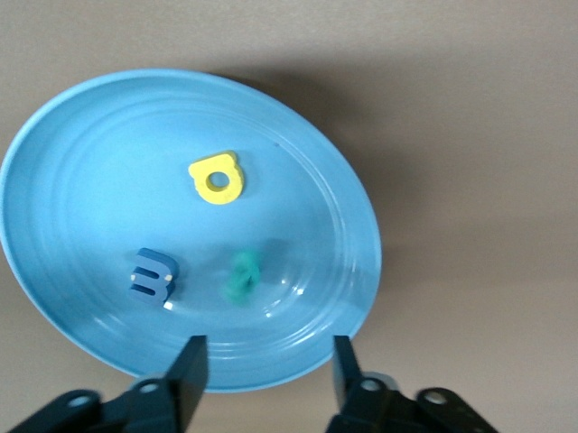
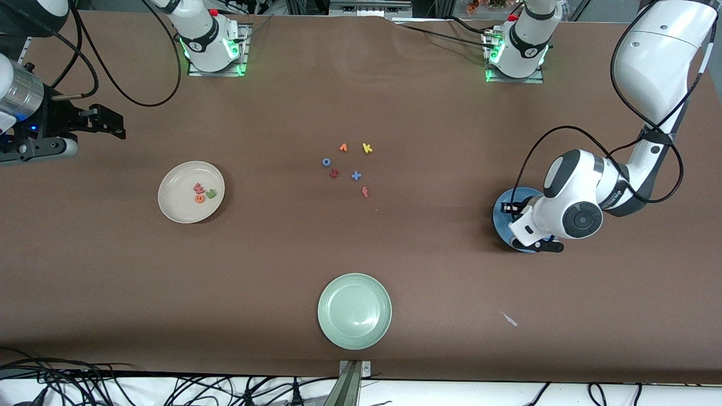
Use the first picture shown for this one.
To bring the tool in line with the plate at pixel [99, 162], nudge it left.
